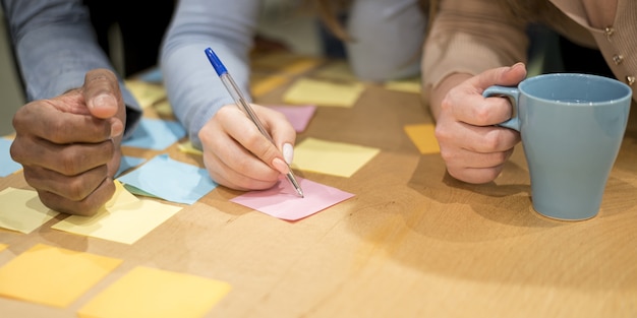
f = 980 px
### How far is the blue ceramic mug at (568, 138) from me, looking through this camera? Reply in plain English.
In this image, the depth of the blue ceramic mug at (568, 138) is roughly 69.5cm.

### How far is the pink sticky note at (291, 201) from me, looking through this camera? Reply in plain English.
In this image, the depth of the pink sticky note at (291, 201) is roughly 78.2cm.

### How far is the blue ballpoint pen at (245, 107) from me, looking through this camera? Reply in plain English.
In this image, the depth of the blue ballpoint pen at (245, 107) is roughly 81.4cm.

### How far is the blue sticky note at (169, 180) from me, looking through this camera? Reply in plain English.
In this image, the depth of the blue sticky note at (169, 180) is roughly 82.8cm.

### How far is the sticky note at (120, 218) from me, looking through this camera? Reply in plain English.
In this image, the depth of the sticky note at (120, 218) is roughly 76.1cm.

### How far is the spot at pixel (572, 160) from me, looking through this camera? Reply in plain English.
In this image, the depth of the spot at pixel (572, 160) is roughly 70.5cm.

